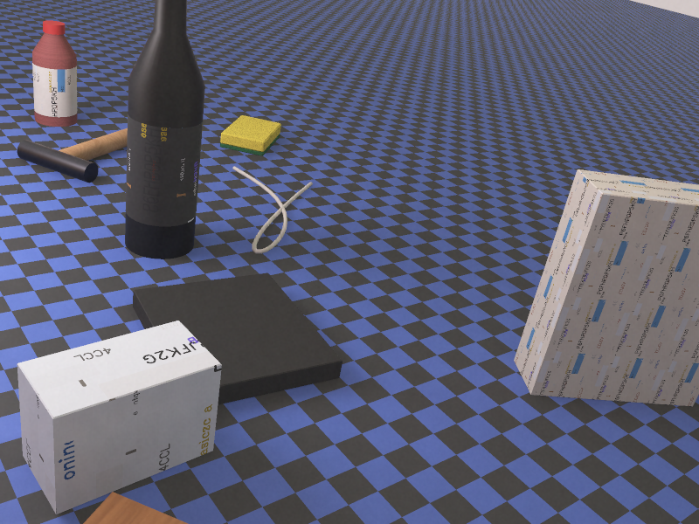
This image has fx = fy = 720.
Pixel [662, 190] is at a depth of sixty-one centimetres.
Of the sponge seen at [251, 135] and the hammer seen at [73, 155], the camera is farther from the sponge.
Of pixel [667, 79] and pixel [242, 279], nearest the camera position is pixel [242, 279].
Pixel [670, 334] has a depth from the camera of sixty-six centimetres.
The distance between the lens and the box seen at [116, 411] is forty-six centimetres.
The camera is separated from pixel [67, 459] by forty-five centimetres.
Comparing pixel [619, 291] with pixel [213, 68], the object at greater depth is pixel [213, 68].
